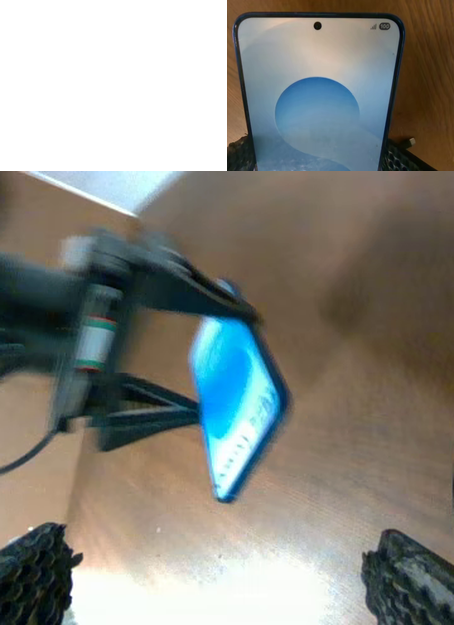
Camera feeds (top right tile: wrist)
how about the phone @ (318, 94), up or down from the tool axis in the gripper cam?
Shift up.

